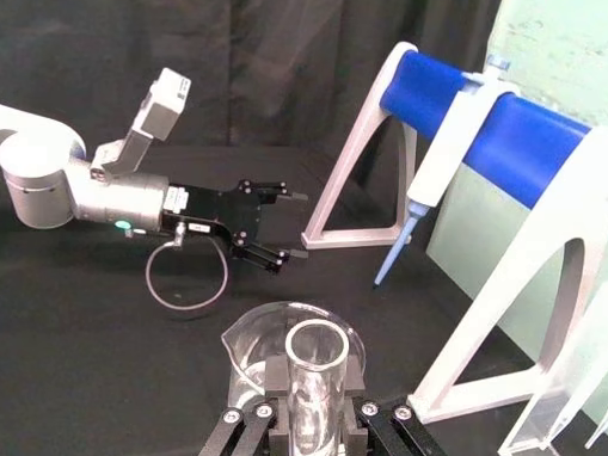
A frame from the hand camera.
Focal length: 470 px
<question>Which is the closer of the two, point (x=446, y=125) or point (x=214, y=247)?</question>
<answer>Point (x=446, y=125).</answer>
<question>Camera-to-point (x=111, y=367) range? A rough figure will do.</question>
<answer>Approximately 0.42 m.</answer>
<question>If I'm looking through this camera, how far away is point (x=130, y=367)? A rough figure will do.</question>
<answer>Approximately 0.43 m.</answer>
